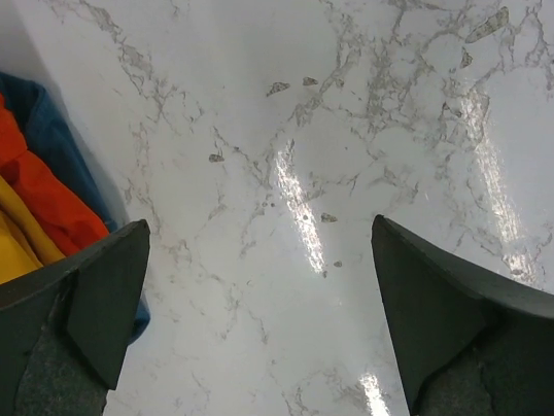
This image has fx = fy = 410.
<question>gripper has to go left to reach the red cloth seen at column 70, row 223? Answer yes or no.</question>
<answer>yes</answer>
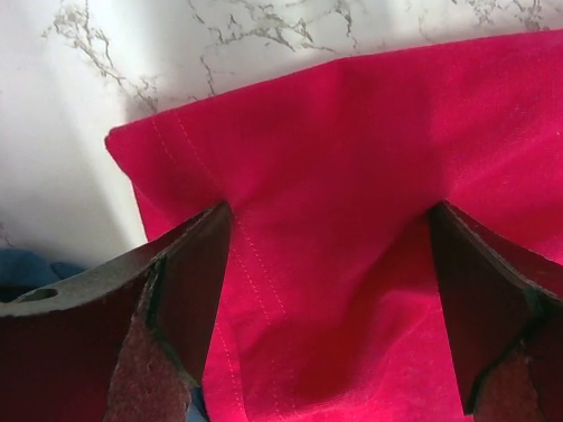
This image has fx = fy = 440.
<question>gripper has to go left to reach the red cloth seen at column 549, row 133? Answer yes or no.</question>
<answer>no</answer>
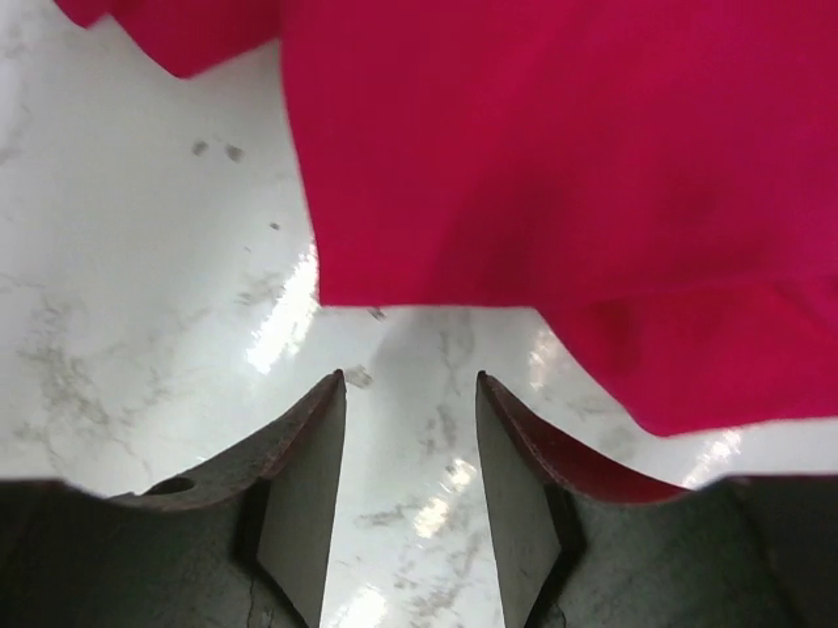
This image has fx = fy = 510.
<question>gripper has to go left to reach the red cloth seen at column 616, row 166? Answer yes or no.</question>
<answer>no</answer>
